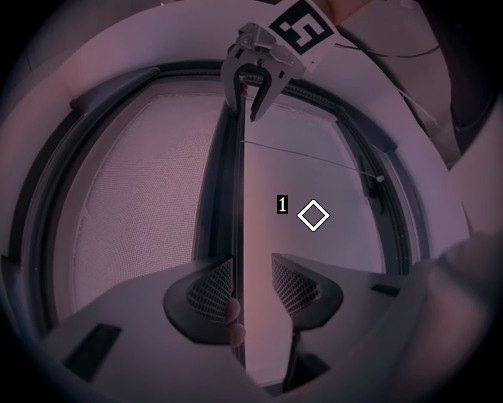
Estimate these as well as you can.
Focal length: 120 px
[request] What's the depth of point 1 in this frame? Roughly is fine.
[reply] Around 21 centimeters
